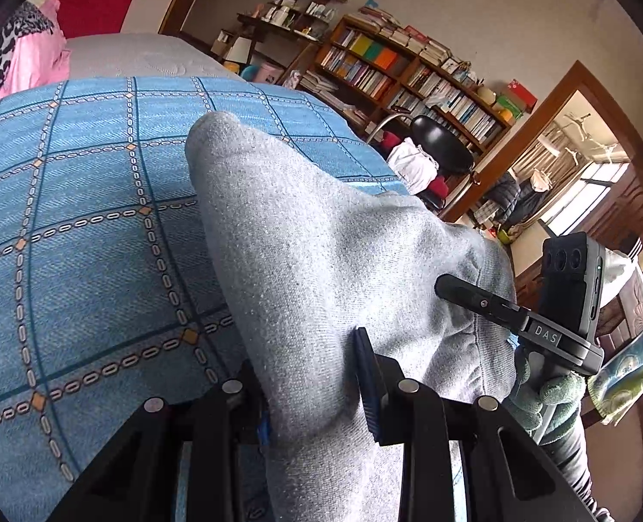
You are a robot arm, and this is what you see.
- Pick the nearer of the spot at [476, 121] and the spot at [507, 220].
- The spot at [476, 121].
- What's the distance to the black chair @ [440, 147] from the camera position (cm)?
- 131.9 cm.
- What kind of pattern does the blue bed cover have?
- Denim-look checks with chain-like lines
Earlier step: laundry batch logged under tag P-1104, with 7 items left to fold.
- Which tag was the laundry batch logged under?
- The laundry batch was logged under tag P-1104.
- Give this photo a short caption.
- Black grippers handle a grey fabric item on a bed with a blue cover.
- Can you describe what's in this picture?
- Black gripper jaws are at a piece of grey fabric over a blue-covered bed, with another handheld device held by a gloved hand on the right and a full bookcase and a doorway in the background.
